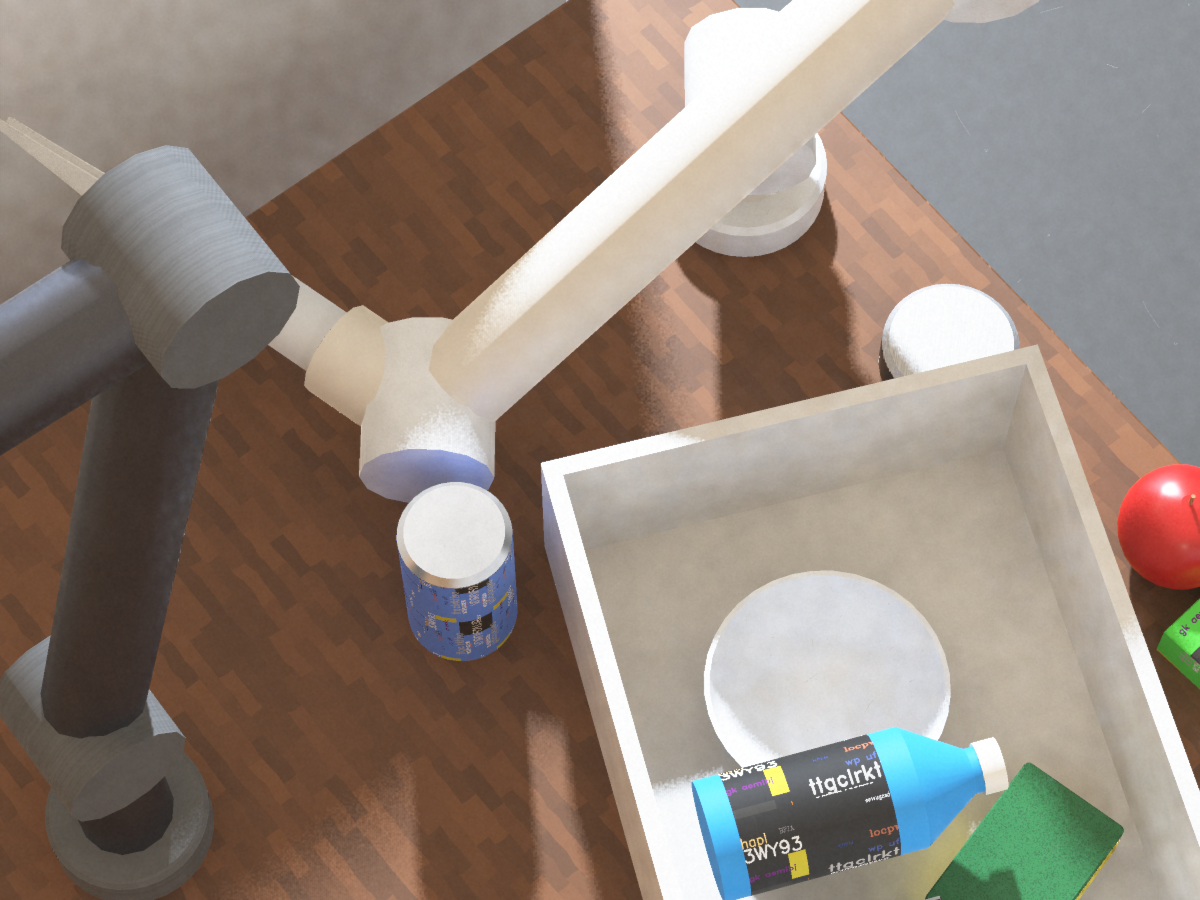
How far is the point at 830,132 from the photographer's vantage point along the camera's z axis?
6.679 ft

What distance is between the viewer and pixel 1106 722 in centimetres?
184.3

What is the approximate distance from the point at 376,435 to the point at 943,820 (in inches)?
15.61

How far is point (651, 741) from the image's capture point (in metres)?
1.855

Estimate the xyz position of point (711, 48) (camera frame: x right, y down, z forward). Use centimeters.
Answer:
(6.8, -24.3, 190.2)

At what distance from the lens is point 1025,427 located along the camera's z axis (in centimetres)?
186.8

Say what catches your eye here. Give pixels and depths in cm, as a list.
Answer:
- can (458, 570): 177.3 cm
- bowl (822, 667): 187.1 cm

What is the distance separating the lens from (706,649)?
6.168ft

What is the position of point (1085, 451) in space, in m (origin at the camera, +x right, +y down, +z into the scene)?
(0.300, 0.001, 1.939)

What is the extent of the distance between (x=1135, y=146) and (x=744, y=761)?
129.1 cm

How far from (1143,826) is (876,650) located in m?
0.187

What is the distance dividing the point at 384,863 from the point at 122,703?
10.61 inches

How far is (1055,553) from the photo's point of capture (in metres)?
1.868

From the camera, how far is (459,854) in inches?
72.01

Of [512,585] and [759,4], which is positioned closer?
[512,585]

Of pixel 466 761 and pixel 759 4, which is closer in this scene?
pixel 466 761

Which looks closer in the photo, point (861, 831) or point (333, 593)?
point (861, 831)

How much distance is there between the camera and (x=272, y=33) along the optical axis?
2.125 meters
